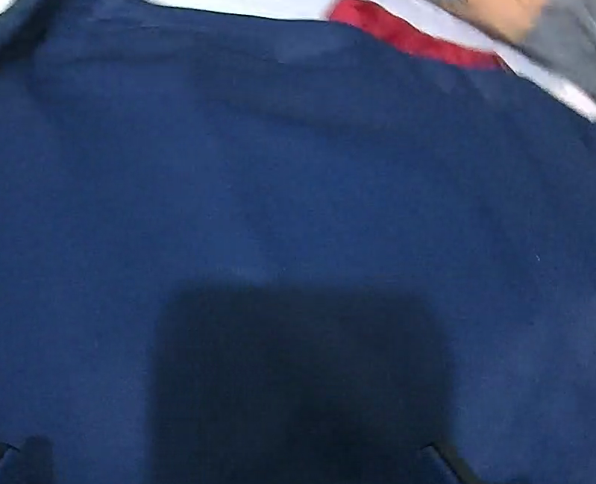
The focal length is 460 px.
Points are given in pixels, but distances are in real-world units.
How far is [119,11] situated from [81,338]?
0.182 m

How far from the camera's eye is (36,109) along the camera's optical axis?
0.505 ft

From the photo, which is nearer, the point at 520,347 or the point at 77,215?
the point at 77,215

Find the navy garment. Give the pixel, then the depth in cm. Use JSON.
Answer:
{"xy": [228, 244], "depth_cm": 14.1}

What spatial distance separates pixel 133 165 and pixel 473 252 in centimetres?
13.1

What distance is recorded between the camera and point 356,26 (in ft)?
0.872

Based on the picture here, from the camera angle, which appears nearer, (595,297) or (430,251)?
(430,251)

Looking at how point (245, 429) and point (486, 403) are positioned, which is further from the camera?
point (486, 403)

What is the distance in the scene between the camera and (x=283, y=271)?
0.464 ft

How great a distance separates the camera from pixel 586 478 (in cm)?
14.1

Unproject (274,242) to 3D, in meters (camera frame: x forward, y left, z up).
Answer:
(0.146, 0.008, 0.000)

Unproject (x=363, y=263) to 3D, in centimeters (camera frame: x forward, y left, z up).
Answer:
(15.3, -2.2, -0.7)

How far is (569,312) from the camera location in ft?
0.585

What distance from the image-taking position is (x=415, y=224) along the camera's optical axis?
0.561 ft

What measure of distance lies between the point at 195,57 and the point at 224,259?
11.8 centimetres

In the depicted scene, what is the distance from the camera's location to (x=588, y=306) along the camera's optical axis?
0.608 feet

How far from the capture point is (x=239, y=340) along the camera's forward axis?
0.410 feet

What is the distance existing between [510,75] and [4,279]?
0.315 metres
